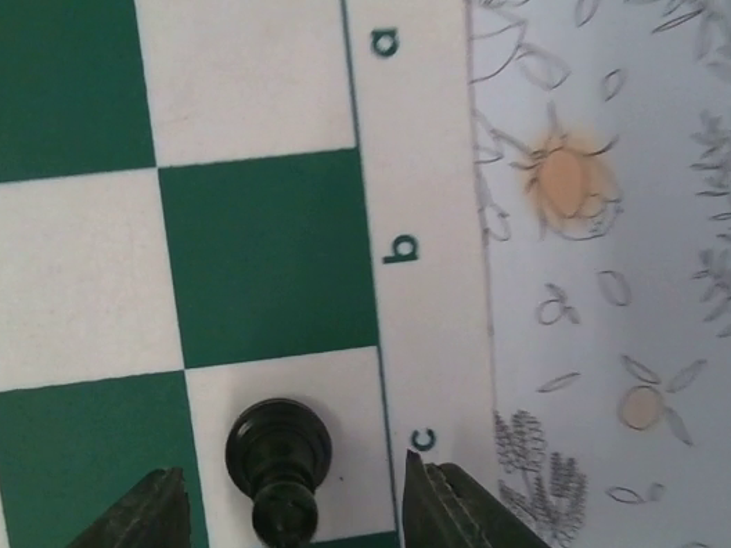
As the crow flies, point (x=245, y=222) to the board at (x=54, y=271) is 4 centimeters.
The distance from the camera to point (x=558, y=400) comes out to 12 centimeters.
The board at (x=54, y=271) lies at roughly 10 centimeters from the camera.
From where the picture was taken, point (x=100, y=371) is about 10 centimeters away.
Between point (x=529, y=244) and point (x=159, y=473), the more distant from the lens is point (x=529, y=244).
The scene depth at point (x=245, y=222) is 11 centimeters.
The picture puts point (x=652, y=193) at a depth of 12 centimeters.
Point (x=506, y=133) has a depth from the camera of 12 centimeters.
